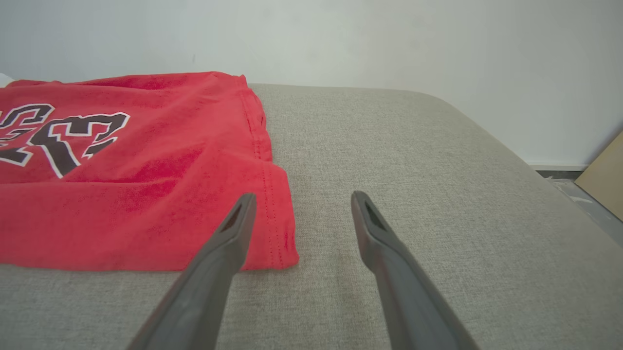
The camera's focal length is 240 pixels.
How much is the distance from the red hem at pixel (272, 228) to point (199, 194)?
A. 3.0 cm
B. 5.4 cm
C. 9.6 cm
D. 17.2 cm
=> B
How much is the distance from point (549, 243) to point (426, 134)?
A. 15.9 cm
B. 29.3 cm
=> A
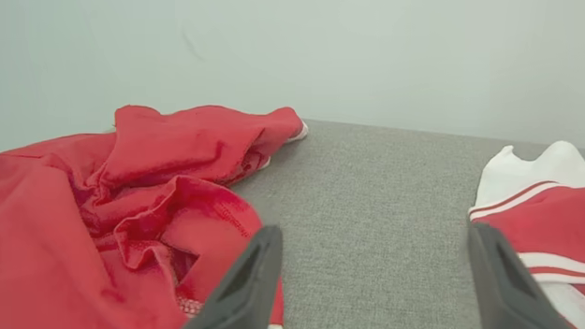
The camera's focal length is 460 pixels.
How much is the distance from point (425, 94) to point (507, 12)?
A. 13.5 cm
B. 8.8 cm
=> A
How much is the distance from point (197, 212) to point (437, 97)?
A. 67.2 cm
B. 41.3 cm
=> B
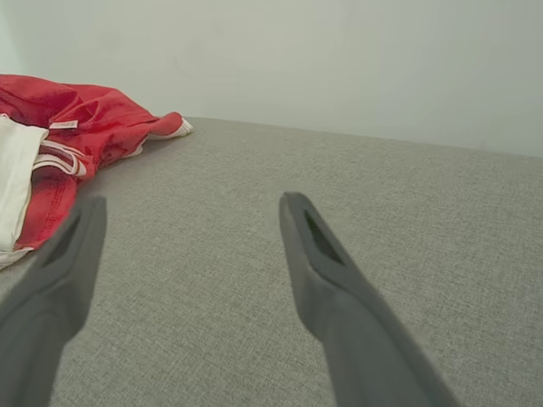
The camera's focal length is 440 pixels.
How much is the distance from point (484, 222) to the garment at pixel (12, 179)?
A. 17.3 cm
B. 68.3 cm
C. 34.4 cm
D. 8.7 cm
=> C
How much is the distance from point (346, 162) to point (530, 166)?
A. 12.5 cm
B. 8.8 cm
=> A
